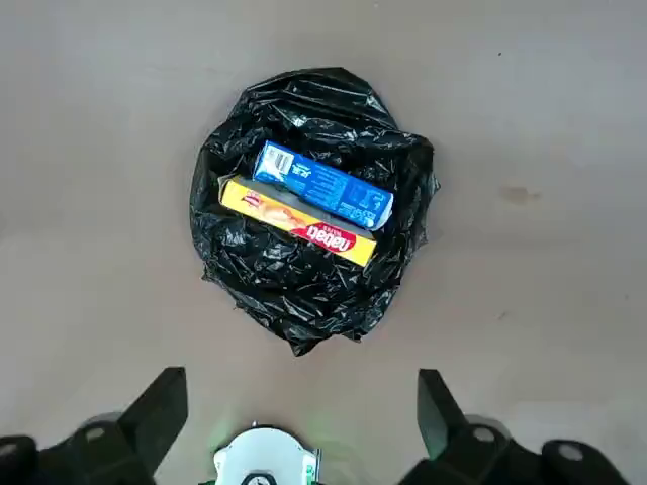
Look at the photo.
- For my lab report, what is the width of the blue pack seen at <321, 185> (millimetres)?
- 55 millimetres
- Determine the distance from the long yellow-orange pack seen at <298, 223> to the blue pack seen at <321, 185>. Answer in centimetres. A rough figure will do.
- 6 centimetres
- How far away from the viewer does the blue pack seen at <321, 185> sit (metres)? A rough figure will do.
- 0.50 metres
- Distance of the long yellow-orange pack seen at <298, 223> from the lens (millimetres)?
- 481 millimetres
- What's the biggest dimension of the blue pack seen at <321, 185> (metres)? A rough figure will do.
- 0.19 metres
